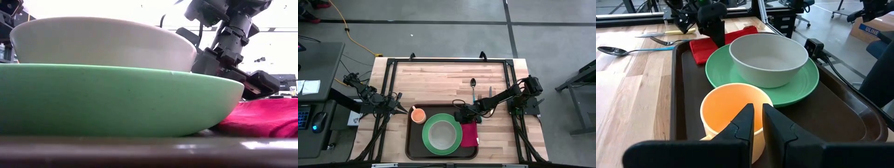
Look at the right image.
- Checking: how far is the cup @ (731, 112) from my camera right now? Tell me briefly.
- The cup @ (731, 112) lies at roughly 23.0 centimeters from the camera.
- Estimate the distance between the camera and the tray @ (828, 109). Use a full sentence.
- By my estimate, the tray @ (828, 109) is 30.2 centimeters from the camera.
- Please report the left/right offset of the cup @ (731, 112) from the gripper. Use a full sentence.
- The sideways correction needed to align the end effector with the cup @ (731, 112) is 3.3 centimeters to the left.
- Check: the tray @ (828, 109) lies to the left of the end effector? (Y/N)
- N
